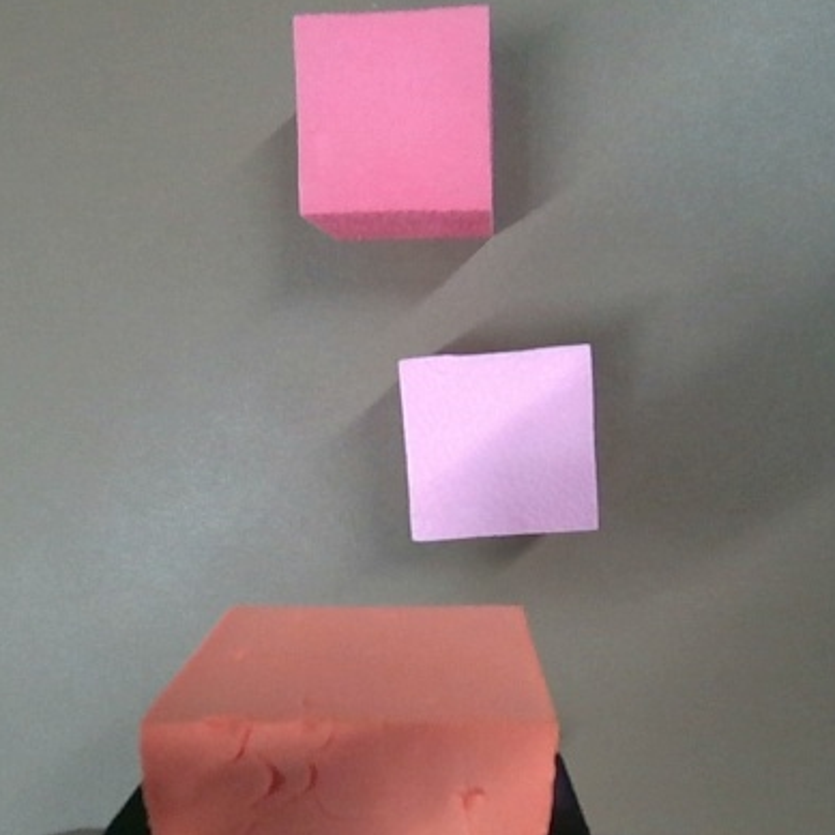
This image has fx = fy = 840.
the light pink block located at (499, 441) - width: 61 mm
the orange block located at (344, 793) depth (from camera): 121 mm
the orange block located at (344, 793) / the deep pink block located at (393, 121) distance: 206 mm
